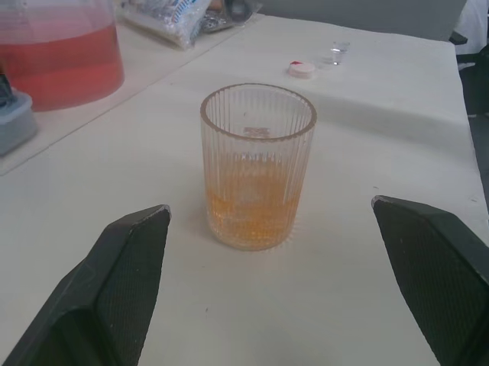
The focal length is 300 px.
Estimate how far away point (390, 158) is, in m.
0.29
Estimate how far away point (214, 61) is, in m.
0.46
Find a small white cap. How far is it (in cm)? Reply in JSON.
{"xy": [302, 70], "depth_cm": 43.1}
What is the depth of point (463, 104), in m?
0.38
